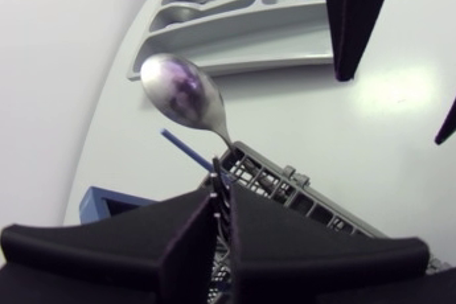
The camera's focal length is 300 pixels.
Work out how long the spoon at pixel (179, 91) is. Round it. Spell it out. Three inches.
From where this photo was taken, how far away is the spoon at pixel (179, 91)? Round it. Spell it out. Seven inches.
